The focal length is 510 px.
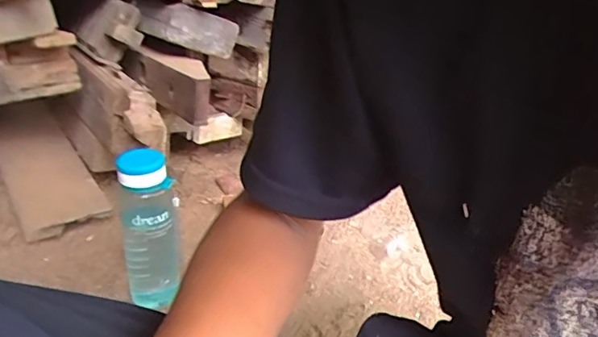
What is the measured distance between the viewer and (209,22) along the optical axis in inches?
34.14

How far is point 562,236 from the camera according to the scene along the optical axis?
0.622ft

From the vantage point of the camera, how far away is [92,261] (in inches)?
34.07

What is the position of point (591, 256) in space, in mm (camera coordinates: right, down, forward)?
(102, 31, 176)

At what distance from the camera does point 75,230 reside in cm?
89.4

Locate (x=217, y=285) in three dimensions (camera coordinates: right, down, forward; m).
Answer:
(-0.044, 0.063, 0.274)

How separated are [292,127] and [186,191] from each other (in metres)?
0.83

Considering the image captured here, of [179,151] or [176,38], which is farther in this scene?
[179,151]

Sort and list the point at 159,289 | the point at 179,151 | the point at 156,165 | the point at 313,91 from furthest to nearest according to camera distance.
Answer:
1. the point at 179,151
2. the point at 159,289
3. the point at 156,165
4. the point at 313,91

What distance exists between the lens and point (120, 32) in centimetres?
84.2

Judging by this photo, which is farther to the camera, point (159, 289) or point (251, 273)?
point (159, 289)

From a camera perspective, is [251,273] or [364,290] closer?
[251,273]

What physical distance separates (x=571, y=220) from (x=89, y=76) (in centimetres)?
82.1

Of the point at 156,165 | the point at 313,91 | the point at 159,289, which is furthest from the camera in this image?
the point at 159,289

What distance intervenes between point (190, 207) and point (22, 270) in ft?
1.00

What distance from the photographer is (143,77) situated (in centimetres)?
90.9

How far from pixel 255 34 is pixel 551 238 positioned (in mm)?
884

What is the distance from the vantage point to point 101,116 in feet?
3.04

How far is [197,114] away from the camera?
2.586ft

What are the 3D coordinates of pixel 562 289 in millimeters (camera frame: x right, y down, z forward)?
(98, 45, 189)

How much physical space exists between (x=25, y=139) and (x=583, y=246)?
3.471 feet

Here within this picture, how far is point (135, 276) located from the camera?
78.5 centimetres

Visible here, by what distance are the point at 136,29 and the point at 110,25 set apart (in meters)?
0.05
